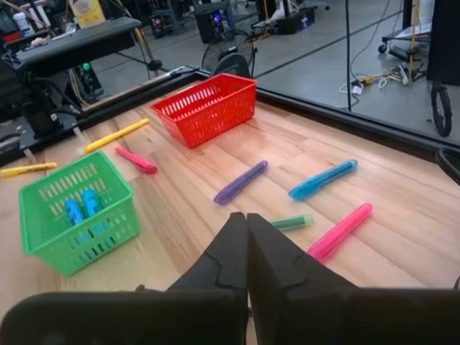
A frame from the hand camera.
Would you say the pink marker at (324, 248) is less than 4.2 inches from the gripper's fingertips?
No.
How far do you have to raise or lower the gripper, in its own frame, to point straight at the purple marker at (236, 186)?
Down 8.5 centimetres.
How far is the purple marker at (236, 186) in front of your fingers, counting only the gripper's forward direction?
Around 24.0 centimetres.
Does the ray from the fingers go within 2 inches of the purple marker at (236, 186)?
No.
